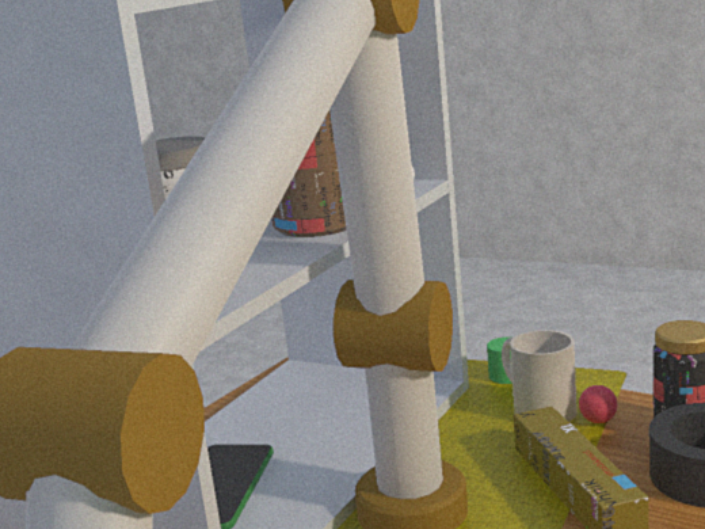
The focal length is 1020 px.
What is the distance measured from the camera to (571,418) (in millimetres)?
1068

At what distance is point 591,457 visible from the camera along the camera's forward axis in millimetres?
912

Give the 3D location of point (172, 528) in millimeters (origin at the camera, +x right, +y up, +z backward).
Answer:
(-136, -199, -767)

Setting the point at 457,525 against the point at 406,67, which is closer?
the point at 457,525

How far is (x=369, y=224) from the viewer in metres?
0.81

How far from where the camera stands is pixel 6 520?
34.17 inches

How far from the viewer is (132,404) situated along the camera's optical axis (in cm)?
46.2

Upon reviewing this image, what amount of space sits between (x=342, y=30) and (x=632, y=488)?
0.46 meters

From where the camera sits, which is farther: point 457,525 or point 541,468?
point 541,468

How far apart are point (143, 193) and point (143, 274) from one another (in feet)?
0.50

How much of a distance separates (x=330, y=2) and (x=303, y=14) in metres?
0.02

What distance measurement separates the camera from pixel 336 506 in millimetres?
930

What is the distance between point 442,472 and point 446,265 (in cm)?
27.2

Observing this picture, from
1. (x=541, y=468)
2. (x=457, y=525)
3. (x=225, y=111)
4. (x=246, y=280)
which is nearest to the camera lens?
(x=225, y=111)

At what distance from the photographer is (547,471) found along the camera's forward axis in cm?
94.4

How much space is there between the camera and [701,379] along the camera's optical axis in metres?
0.97

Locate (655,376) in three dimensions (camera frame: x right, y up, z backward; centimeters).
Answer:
(30.0, -11.1, -100.0)
